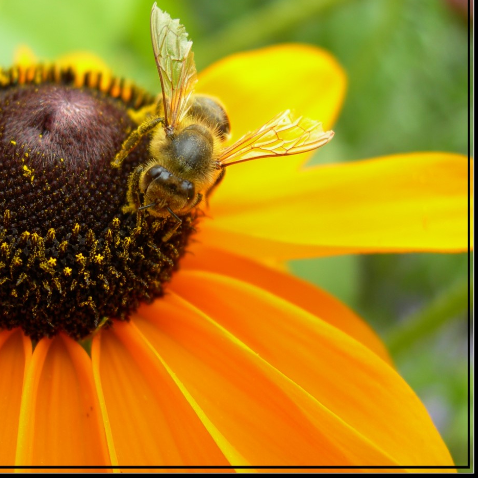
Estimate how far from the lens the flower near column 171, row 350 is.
About 7.5 centimeters from the camera.

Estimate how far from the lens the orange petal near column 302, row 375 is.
About 7.4 centimeters from the camera.

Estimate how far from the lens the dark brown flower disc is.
About 7.1 centimeters from the camera.

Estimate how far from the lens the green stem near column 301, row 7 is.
About 11.6 centimeters from the camera.

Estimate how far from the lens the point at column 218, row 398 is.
About 7.2 centimeters from the camera.

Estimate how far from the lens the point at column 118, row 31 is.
About 13.6 centimeters from the camera.

